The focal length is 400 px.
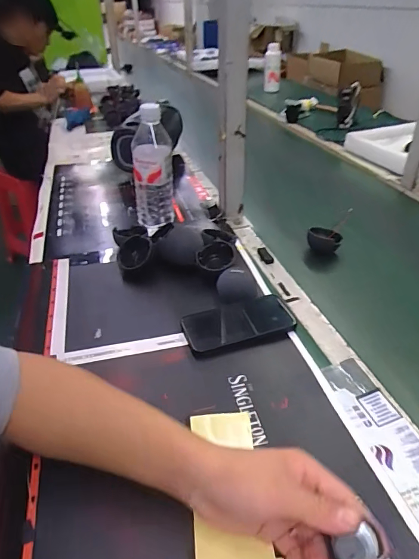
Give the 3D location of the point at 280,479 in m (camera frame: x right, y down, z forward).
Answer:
(0.051, 0.144, 0.290)

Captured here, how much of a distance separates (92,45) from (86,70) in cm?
73.8

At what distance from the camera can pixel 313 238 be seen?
694mm

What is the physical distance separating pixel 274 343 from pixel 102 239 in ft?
1.233

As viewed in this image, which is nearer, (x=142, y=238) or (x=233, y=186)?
(x=142, y=238)

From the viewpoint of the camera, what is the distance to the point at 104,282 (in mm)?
654

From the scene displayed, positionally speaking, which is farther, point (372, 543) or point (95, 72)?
point (95, 72)

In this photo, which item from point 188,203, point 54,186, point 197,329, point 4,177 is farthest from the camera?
point 4,177

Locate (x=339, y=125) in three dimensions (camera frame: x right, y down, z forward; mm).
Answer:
(423, -501, 1311)

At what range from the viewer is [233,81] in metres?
0.775

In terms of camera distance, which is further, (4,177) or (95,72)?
(95,72)

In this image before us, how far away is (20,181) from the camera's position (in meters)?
1.745

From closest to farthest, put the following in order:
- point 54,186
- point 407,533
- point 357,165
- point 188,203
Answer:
point 407,533, point 188,203, point 54,186, point 357,165

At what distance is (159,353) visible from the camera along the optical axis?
51.3 centimetres

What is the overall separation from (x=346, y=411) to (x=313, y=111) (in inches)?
54.40

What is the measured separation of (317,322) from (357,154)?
78.0 cm

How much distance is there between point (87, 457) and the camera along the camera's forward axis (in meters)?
0.358

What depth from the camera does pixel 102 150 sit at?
116.8 centimetres

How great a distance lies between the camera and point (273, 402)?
45.2 centimetres

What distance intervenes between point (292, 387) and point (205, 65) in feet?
8.195

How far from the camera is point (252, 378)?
475 mm

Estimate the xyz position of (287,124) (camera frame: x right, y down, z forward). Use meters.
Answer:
(0.285, -0.566, 1.469)

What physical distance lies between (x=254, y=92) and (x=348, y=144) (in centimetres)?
106.8
